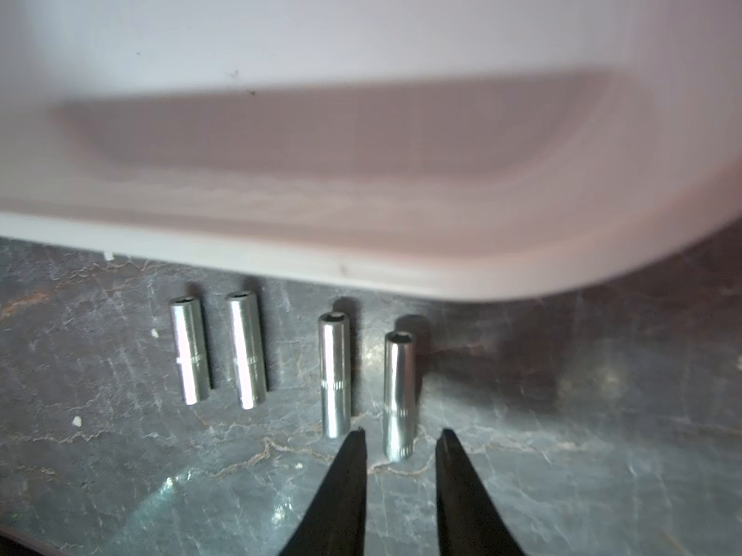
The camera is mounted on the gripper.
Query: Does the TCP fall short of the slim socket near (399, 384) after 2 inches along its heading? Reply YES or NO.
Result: NO
